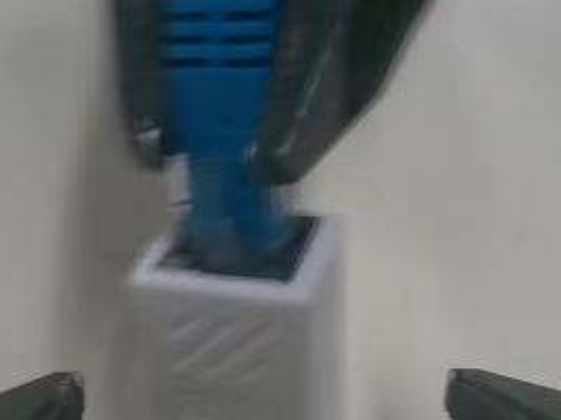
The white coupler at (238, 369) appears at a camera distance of 99 mm.
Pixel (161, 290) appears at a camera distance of 97 mm.
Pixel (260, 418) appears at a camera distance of 101 mm.
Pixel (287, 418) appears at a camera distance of 101 mm.
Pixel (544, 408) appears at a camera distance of 86 mm.
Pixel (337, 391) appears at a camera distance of 113 mm.
